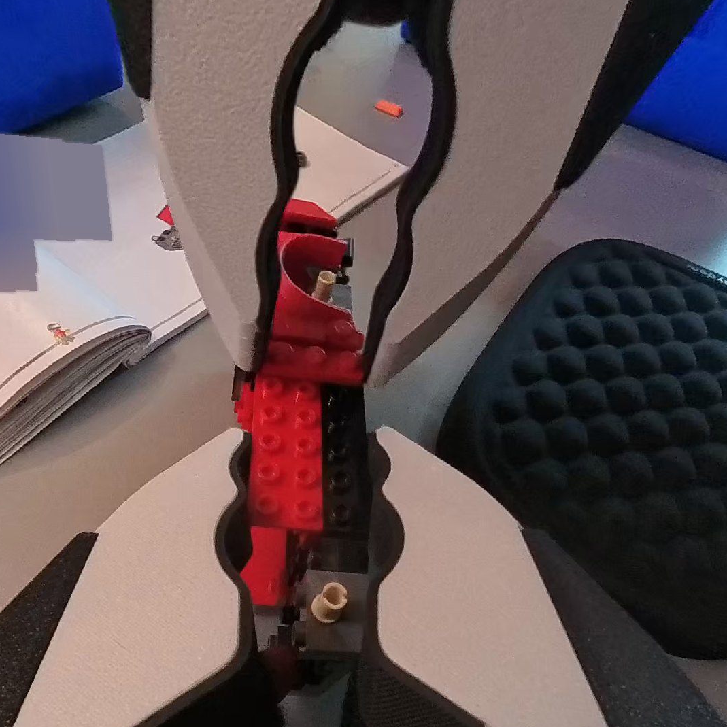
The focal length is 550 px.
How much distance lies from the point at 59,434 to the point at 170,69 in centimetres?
13.2

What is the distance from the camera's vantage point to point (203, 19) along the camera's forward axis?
0.094 metres

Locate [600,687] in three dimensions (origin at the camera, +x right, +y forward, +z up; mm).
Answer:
(29, 64, -41)

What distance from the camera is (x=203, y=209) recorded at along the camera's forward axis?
0.348 ft

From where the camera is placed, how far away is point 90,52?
301 mm

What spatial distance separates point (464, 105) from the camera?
0.102 metres

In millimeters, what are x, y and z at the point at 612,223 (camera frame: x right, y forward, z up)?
(128, 328, 66)

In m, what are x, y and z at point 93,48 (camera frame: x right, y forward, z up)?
(-0.140, 0.302, 0.153)

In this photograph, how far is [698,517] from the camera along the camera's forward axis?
0.180m

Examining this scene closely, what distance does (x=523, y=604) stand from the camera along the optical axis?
77 millimetres

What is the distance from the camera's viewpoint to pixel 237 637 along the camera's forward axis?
6.7 cm

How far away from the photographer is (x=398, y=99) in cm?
38.6

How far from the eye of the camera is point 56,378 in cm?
18.0
